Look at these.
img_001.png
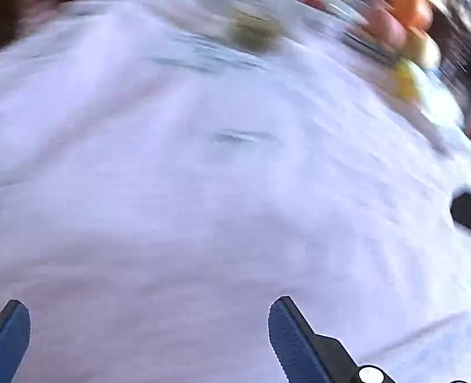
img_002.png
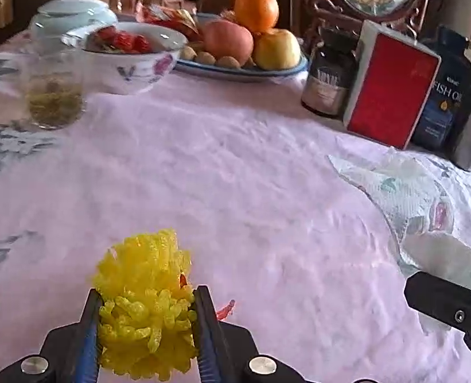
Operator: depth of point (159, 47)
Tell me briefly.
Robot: 450 millimetres.
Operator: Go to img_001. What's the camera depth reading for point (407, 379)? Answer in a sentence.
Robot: I'd estimate 176 millimetres.
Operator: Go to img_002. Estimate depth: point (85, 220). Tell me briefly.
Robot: Depth: 239 millimetres.
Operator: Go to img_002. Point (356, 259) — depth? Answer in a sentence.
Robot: It's 273 millimetres away.
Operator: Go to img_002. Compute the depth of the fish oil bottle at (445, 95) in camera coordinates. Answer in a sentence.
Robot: It's roughly 425 millimetres from the lens.
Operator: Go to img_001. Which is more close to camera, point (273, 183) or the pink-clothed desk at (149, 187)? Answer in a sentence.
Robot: It's the pink-clothed desk at (149, 187).
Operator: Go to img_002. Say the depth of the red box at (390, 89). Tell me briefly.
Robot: 408 millimetres or so.
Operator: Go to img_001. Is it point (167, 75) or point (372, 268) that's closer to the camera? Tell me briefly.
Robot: Point (372, 268), I think.
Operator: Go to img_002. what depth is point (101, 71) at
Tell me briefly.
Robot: 361 millimetres.
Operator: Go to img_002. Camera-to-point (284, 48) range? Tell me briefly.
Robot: Estimated at 522 millimetres.
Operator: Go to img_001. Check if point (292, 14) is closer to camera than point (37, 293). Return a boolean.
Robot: False
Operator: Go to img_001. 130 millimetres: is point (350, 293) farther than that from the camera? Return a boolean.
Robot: True
